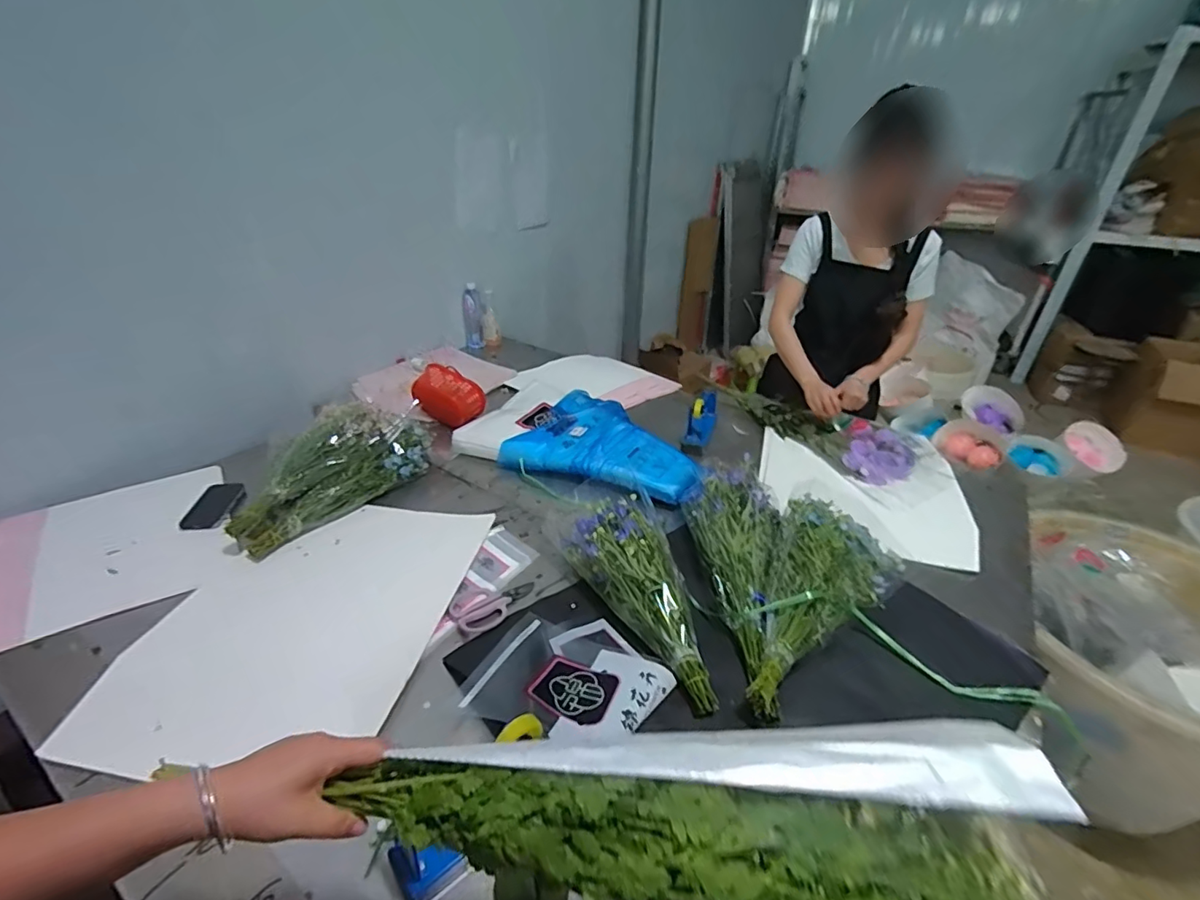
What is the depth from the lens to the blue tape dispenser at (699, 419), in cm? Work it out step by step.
Opposite edges: (711, 390), (692, 454)
Actual span parallel to the image plane ≈ 18.3 cm
Apparent span = √((711 − 692)² + (454 − 390)²) = 67 px
Focal length ≈ 530 px
Distance from the camera = focal length × actual span / apparent span = 530 × 18.3 / 67 = 144.8 cm
